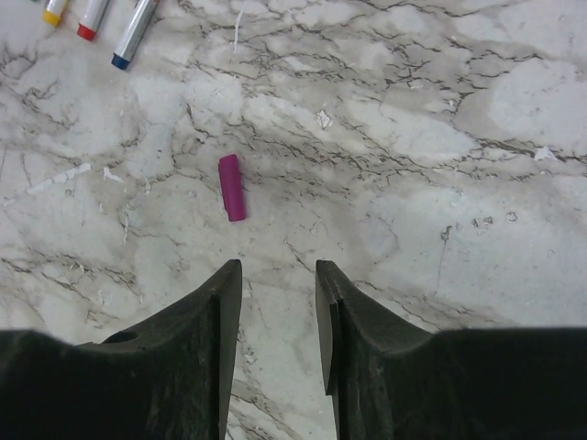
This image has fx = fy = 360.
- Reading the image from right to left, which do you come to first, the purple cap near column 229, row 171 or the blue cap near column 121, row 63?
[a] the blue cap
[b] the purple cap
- b
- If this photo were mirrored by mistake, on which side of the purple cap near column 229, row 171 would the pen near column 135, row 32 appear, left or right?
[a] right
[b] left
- a
